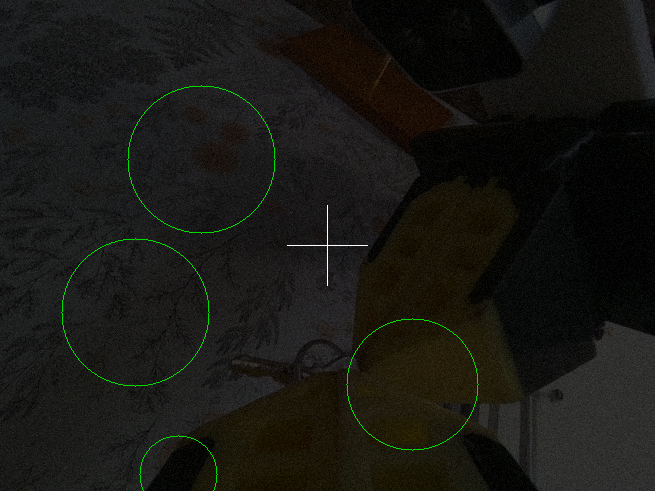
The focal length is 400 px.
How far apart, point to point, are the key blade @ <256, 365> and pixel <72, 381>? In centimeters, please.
About 10cm.

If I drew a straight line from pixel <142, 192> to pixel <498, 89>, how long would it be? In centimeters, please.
Roughly 26cm in a straight line.

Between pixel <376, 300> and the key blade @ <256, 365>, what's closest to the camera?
Pixel <376, 300> is closest.

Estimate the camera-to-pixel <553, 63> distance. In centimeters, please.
The depth is 11cm.

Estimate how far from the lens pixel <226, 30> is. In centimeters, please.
It's roughly 47cm from the lens.

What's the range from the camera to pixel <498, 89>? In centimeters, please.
I'd estimate 14cm.

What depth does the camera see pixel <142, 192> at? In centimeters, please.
Roughly 30cm.

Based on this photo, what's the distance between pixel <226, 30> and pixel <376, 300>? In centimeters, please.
About 47cm, straight-line.

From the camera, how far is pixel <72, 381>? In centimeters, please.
22cm, roughly.

